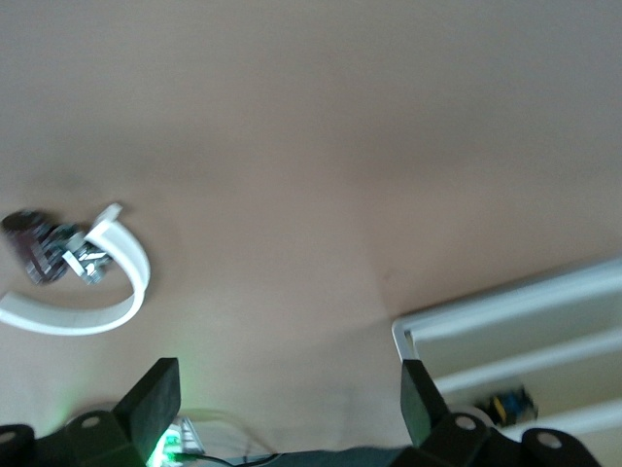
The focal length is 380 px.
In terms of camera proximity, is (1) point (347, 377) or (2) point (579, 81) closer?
(2) point (579, 81)

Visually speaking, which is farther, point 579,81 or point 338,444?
point 338,444

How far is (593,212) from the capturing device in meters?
0.371

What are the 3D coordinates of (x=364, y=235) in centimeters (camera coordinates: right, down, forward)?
(4.9, -0.2, 36.2)

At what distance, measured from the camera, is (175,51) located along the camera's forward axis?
0.781 feet

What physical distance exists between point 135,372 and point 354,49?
0.459 meters

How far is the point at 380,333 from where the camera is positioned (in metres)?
0.476

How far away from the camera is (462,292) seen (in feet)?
1.434

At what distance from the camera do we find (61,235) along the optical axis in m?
0.311

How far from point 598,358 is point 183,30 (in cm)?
46.9

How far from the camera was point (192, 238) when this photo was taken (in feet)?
1.126

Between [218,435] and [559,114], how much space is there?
2.172 feet

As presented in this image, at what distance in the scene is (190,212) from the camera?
12.71 inches

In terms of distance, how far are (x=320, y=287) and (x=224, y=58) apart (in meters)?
0.243

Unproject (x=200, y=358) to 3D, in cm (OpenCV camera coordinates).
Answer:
(-14.4, 15.3, 47.7)

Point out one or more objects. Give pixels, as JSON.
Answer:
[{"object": "drawer fronts", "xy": [543, 332]}]

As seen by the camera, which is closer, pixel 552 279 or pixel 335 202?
pixel 335 202

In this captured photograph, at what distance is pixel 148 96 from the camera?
255 millimetres
